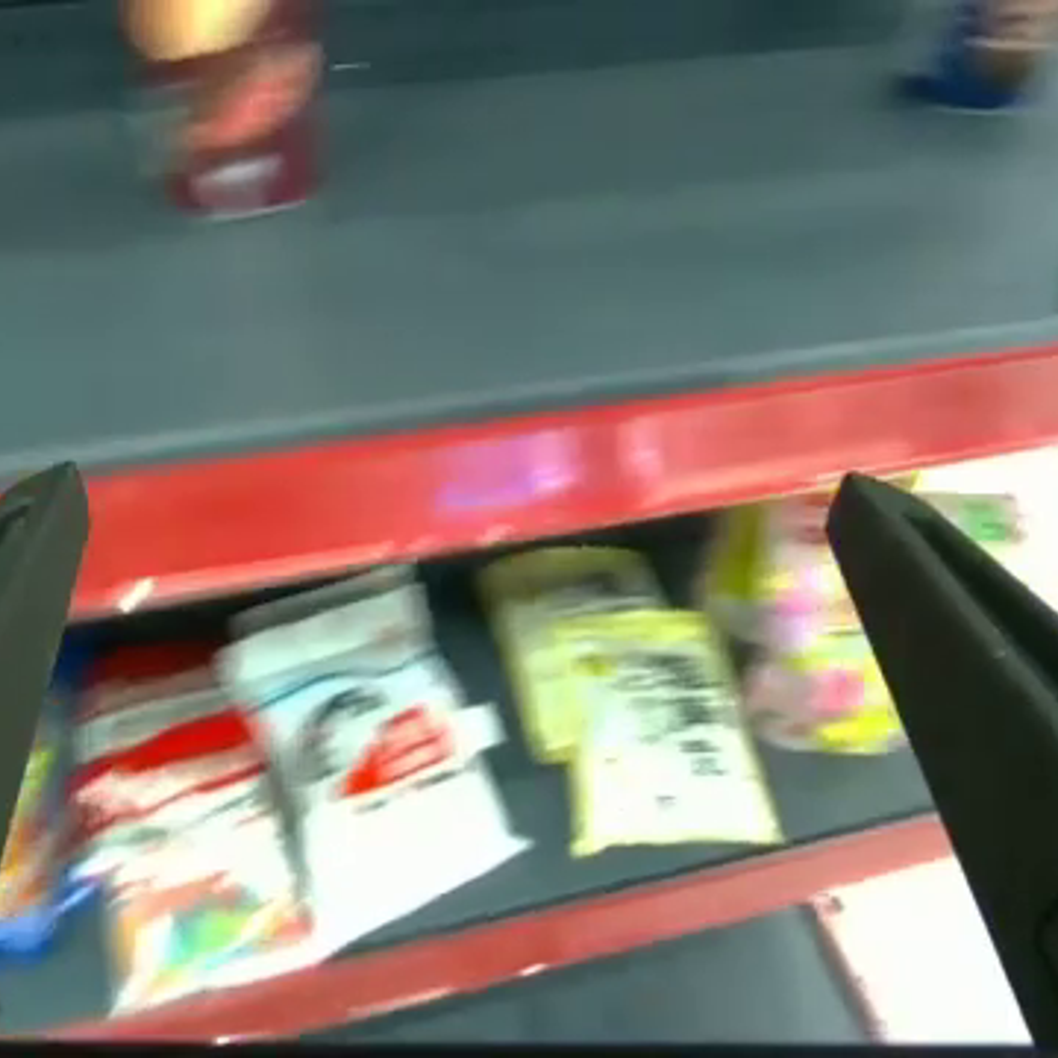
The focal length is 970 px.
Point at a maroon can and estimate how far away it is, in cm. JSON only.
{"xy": [227, 48], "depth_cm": 35.3}
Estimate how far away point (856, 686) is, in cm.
64.4
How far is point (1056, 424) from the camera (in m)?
0.342
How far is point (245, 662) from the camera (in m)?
0.663
